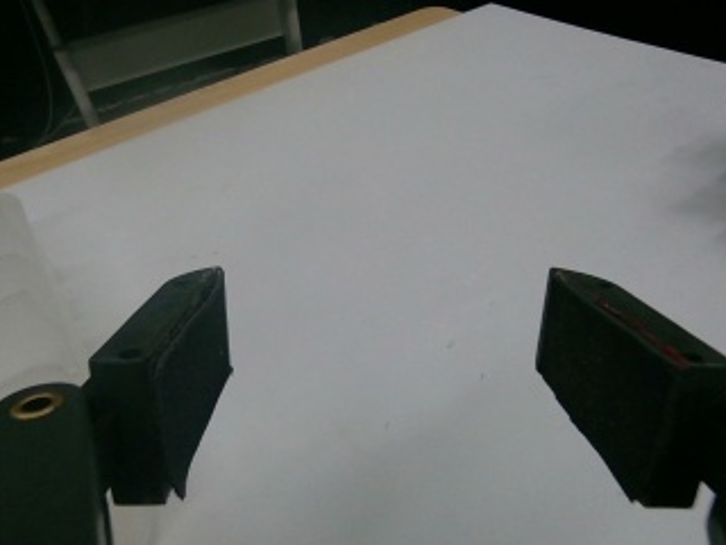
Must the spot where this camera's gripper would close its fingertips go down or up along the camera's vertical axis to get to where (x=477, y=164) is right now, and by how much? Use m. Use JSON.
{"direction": "up", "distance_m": 0.084}

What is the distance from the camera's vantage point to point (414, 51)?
1.639 ft

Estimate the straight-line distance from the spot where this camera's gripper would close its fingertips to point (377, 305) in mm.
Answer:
152

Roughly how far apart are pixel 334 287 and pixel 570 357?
0.193 meters

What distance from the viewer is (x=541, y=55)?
18.68 inches

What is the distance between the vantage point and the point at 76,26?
4.216 feet

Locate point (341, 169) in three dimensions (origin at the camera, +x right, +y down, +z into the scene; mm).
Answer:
(-16, -75, 358)

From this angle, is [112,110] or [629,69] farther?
[112,110]

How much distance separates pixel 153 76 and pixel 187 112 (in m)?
1.481

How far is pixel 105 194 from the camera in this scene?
34.9 centimetres

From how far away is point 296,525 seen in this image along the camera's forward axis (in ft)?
0.618

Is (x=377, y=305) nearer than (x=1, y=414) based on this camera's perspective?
No

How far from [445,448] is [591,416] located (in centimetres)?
13.3

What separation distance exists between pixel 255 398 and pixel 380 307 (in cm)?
8.0

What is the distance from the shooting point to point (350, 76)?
468mm

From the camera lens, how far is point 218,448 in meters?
0.211

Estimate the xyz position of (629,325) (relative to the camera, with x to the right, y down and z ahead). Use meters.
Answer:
(0.041, 0.008, 0.077)

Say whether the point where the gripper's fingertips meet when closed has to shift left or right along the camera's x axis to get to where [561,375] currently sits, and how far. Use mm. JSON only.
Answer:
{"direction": "right", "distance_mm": 33}

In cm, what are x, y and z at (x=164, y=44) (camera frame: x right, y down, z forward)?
(-58.8, -67.5, 142.4)

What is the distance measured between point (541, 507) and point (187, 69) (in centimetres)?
193.8

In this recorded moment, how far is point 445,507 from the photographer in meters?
0.191

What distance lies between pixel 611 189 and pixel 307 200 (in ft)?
0.650

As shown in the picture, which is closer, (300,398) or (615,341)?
(615,341)

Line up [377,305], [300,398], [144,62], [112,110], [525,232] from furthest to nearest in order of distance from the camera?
[112,110], [144,62], [525,232], [377,305], [300,398]

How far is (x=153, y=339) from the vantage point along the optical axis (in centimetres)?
7.0

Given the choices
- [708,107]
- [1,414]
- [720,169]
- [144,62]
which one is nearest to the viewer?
[1,414]

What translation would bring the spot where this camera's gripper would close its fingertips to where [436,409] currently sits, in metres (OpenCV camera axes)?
(0.029, 0.054, 0.107)
